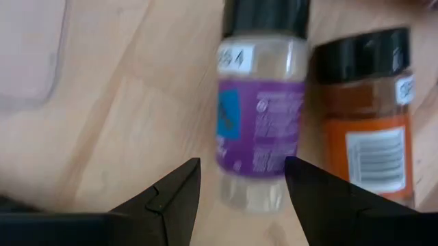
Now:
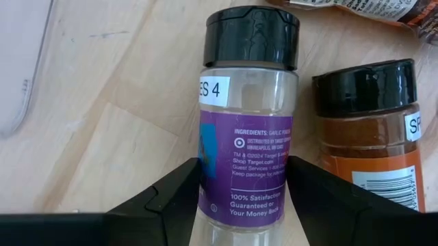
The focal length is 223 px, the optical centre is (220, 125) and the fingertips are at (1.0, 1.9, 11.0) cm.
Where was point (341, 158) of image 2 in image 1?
[340, 120]
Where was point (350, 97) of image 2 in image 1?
[349, 64]
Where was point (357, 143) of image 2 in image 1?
[354, 107]
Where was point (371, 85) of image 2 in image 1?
[368, 53]
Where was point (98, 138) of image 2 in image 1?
[116, 108]
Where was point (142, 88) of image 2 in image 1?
[154, 62]
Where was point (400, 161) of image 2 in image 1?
[391, 122]
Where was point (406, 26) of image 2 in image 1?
out of view
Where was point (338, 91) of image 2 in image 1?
[338, 59]
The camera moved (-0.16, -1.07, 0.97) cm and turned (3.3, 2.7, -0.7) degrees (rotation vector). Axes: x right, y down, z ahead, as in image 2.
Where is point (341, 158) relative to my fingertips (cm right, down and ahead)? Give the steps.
Match in image 1: (340, 120)
Lens distortion: small
Without the rotation = (340, 120) rotated by (-3.3, -2.7, 0.7) degrees = (327, 134)
Shift in y = 134 - 158 = -24 px
Pixels from centre = 134 - 125 = 9 px
Depth = (focal length * move down - pixels from centre * move ahead) / shift = (223 * (-1.07) - 9 * 0.97) / (-24) = (-238.61 - 8.73) / (-24) = -247.34 / (-24) = 10.3 cm
Right of the camera = (x - centre x) * depth / focal length = (341 - 220) * 10.3 / 223 = 5.6 cm
Down from the camera = (y - centre y) * depth / focal length = (158 - 125) * 10.3 / 223 = 1.5 cm
From the fingertips = (right, down, depth) - fingertips = (5.6, 1.5, 10.3) - (1.0, 1.9, 11.0) = (4.6, -0.4, -0.7) cm
Is that point where the fingertips would close? maybe
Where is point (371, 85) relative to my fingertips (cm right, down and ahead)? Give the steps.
Match in image 1: (368, 53)
Lens distortion: small
Without the rotation = (368, 53) rotated by (-3.3, -2.7, 0.7) degrees = (352, 70)
Shift in x = 352 - 371 = -19 px
Pixels from centre = 352 - 220 = 132 px
Depth = (focal length * move right - pixels from centre * move ahead) / shift = (223 * (-0.16) - 132 * 0.97) / (-19) = (-35.68 - 128.04) / (-19) = -163.72 / (-19) = 8.6 cm
Right of the camera = (x - centre x) * depth / focal length = (371 - 220) * 8.6 / 223 = 5.8 cm
Down from the camera = (y - centre y) * depth / focal length = (85 - 125) * 8.6 / 223 = -1.5 cm
From the fingertips = (right, down, depth) - fingertips = (5.8, -1.5, 8.6) - (1.0, 1.9, 11.0) = (4.8, -3.4, -2.4) cm
Is that point where the fingertips would close? no
